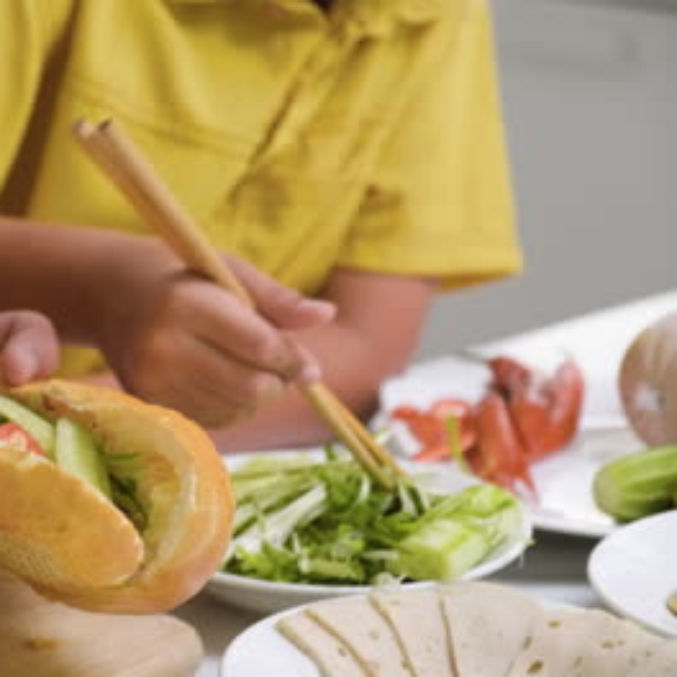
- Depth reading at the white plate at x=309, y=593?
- about 48.7 inches
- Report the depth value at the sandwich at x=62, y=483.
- about 44.0 inches
